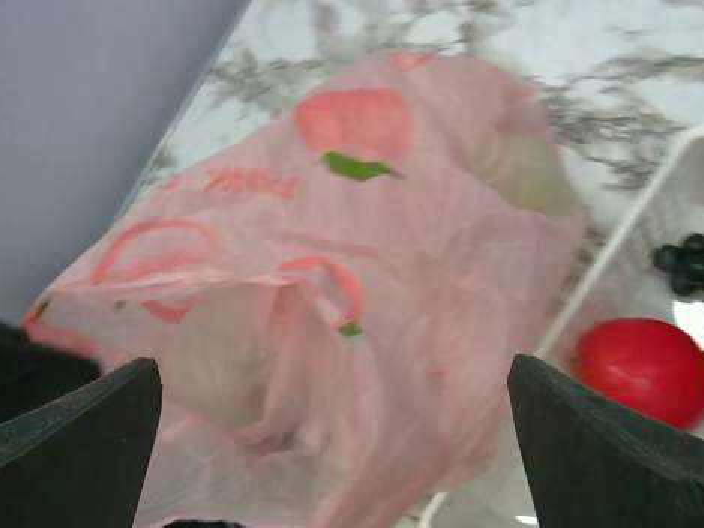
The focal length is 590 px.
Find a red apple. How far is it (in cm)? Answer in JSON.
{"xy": [643, 369], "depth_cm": 31.6}
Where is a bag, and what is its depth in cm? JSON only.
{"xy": [324, 272], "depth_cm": 29.8}
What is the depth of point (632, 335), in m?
0.33
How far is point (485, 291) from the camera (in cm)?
29.6
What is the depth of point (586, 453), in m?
0.10
